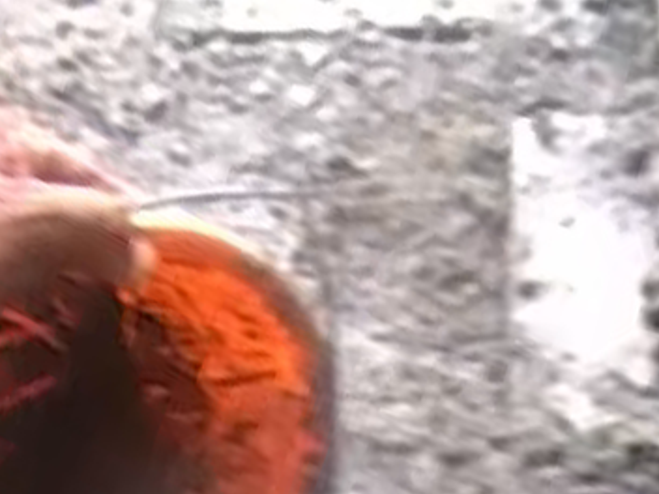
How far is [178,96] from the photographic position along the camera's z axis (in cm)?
98.6

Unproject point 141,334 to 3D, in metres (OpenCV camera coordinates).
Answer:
(-0.083, 0.038, 0.661)

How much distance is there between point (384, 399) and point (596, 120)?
224 mm

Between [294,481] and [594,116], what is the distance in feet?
1.116

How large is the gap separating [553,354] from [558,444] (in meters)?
0.075

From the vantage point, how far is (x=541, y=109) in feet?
2.940

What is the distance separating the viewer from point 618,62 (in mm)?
934

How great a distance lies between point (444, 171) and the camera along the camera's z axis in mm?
906

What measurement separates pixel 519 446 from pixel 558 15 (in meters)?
0.383

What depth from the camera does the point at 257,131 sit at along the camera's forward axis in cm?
95.7

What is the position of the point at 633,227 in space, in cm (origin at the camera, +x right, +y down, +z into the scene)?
(16.2, -1.0, 81.6)

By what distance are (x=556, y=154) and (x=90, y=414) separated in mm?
328

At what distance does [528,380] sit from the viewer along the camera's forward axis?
0.746m

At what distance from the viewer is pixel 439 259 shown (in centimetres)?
83.8

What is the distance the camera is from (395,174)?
2.986 feet

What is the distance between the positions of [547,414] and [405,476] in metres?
0.075

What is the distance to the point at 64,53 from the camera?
1.035 meters

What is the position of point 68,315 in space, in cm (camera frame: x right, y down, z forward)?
(-12.2, 3.2, 70.0)
